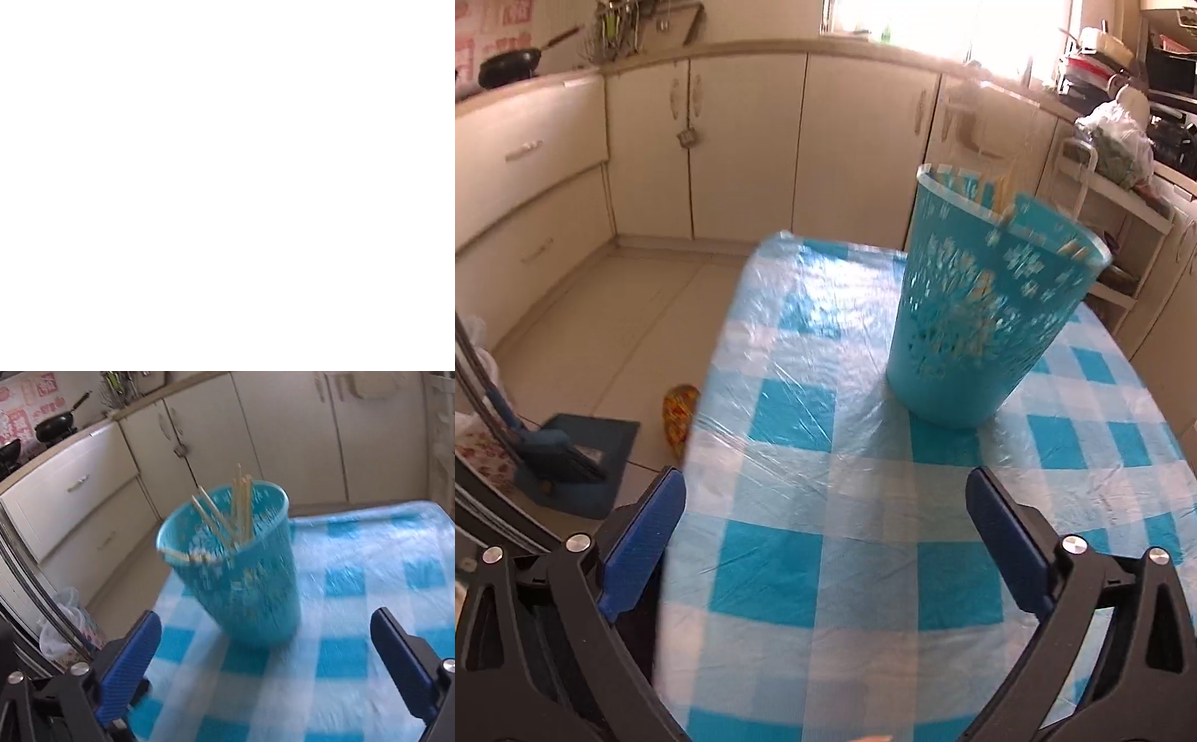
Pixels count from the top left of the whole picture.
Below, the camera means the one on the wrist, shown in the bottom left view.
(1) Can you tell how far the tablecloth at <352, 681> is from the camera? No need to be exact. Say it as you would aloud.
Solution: Two hundred twenty-one millimetres
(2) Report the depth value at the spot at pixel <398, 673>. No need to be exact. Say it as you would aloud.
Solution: Seventy-seven millimetres
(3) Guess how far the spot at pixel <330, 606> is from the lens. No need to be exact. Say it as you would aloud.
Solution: Three hundred six millimetres
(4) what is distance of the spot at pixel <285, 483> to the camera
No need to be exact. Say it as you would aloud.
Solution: One thousand one hundred twenty-eight millimetres
